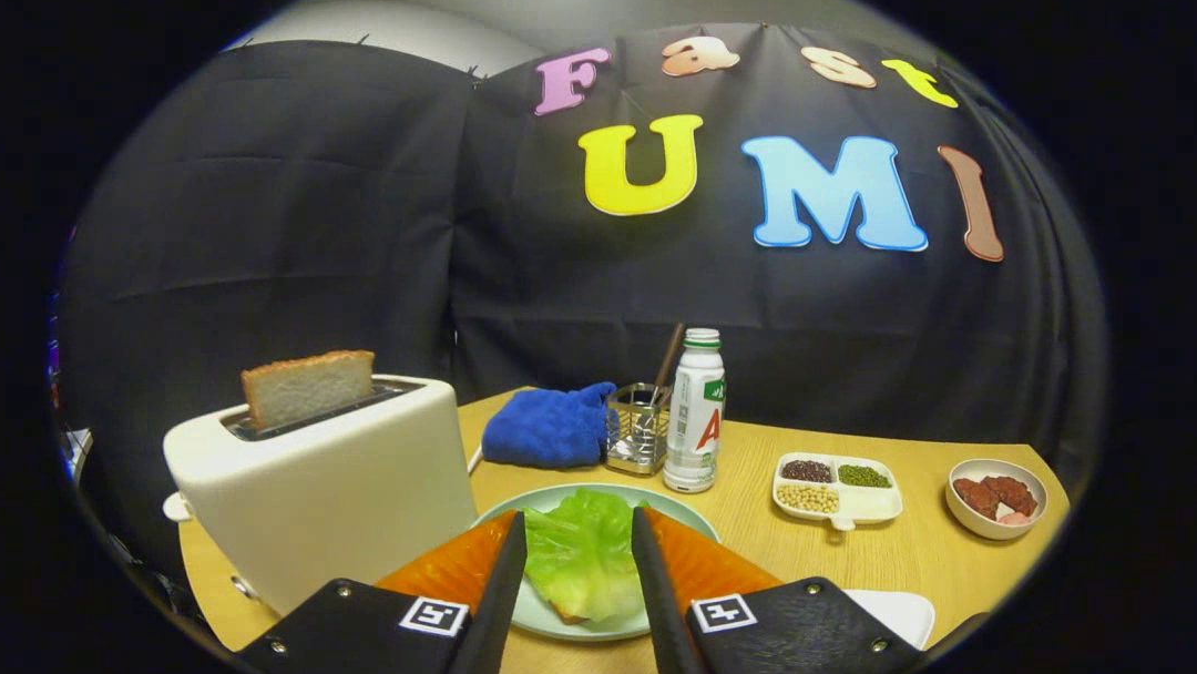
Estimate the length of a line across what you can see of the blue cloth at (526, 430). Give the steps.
Real span ≈ 16.5 cm
Edges: (483, 435), (604, 422)
Apparent span = √((604 - 483)² + (435 - 422)²) = 122 px
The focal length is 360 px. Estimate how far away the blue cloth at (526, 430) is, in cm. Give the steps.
Depth = focal length · real span / apparent span = 360 · 16.5 / 122 = 48.7 cm
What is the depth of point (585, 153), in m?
0.748
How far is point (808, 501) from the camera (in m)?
0.308
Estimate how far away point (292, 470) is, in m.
0.131
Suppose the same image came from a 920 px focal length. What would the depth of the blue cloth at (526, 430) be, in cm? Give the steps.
Depth = focal length · real span / apparent span = 920 · 16.5 / 122 = 124.4 cm
